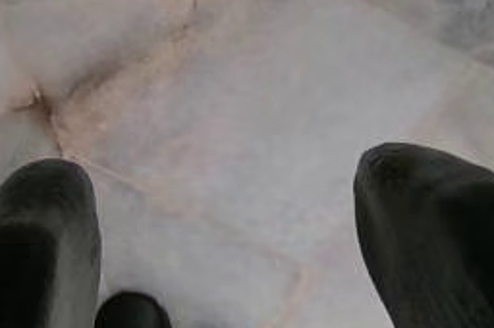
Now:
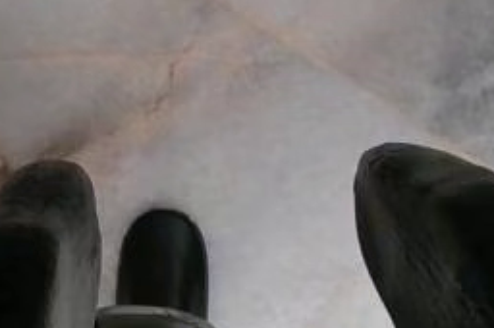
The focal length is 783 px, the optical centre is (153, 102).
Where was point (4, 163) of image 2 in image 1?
[42, 93]
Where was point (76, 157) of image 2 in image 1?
[110, 84]
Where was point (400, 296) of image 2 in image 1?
on the gripper
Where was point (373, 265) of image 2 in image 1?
on the gripper
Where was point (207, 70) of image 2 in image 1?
out of view
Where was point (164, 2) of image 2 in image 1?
out of view
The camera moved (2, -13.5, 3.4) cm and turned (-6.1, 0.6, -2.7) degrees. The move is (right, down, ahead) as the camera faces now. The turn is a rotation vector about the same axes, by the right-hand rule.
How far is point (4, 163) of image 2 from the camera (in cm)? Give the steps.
Same point in image 1: (42, 93)
Lens distortion: small
Without the rotation = (42, 93) rotated by (6.1, -0.6, 2.7) degrees = (35, 4)
Shift in y = 4 − 163 = -159 px
Pixels from centre = 4 − 102 = -98 px
Depth = (focal length × move down − pixels from centre × move ahead) ÷ shift = (783 × (-13.5) − (-98) × 3.4) ÷ (-159) = (-10570.5 − (-333.2)) ÷ (-159) = -10237.3 ÷ (-159) = 64.4 cm
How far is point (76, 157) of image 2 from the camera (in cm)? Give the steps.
Same point in image 1: (110, 84)
Lens distortion: small
Without the rotation = (110, 84) rotated by (6.1, -0.6, 2.7) degrees = (104, -2)
Shift in y = -2 − 157 = -159 px
Pixels from centre = -2 − 102 = -104 px
Depth = (focal length × move down − pixels from centre × move ahead) ÷ shift = (783 × (-13.5) − (-104) × 3.4) ÷ (-159) = (-10570.5 − (-353.6)) ÷ (-159) = -10216.9 ÷ (-159) = 64.3 cm
